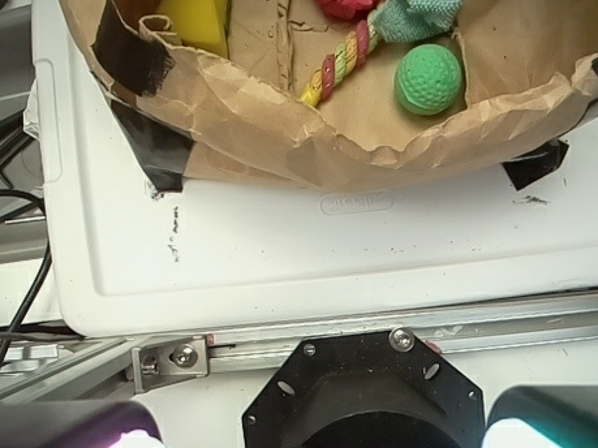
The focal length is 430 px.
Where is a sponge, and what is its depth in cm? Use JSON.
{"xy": [199, 3], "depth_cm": 24.6}
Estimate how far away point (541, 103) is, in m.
0.17
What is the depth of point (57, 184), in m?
0.28
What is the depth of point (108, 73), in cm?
16.9
